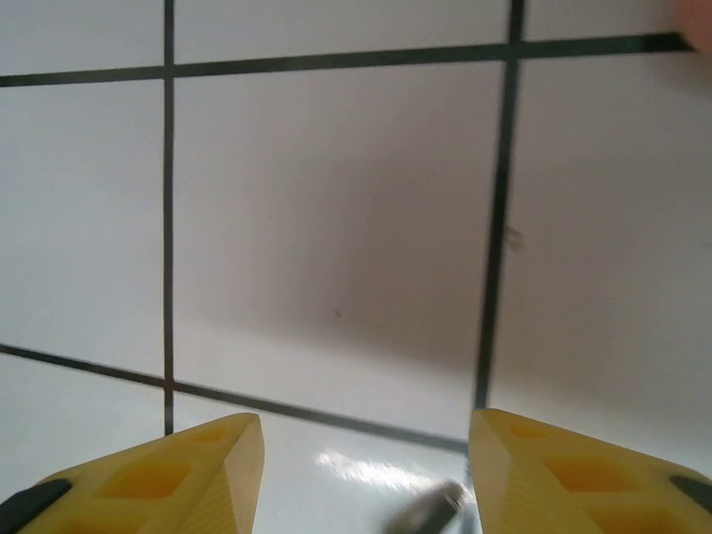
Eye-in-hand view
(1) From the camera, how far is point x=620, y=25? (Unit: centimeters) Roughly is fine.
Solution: Roughly 10 cm from the viewpoint.
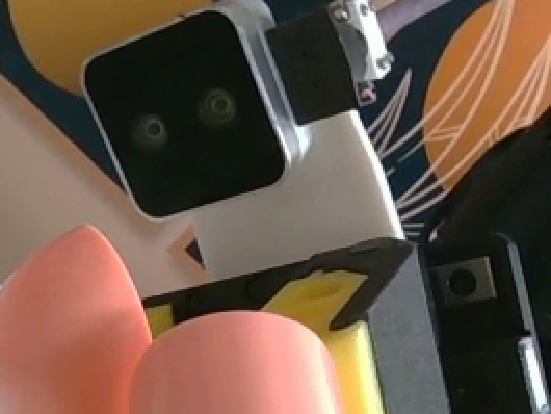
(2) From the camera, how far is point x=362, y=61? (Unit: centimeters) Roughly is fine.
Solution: Roughly 19 cm from the viewpoint.
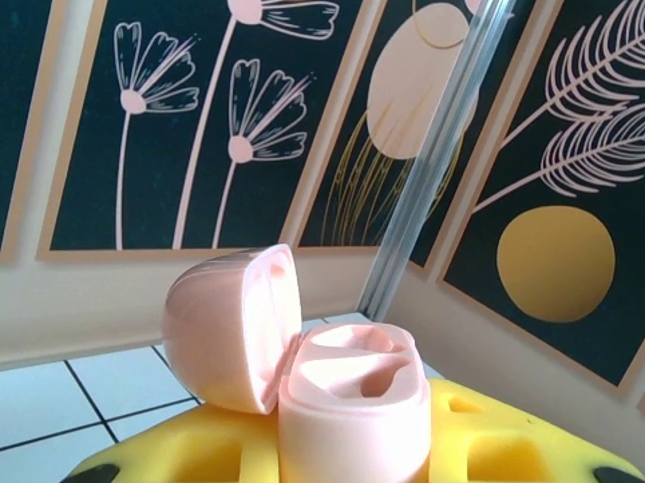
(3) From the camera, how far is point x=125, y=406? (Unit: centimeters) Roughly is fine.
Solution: Roughly 54 cm from the viewpoint.
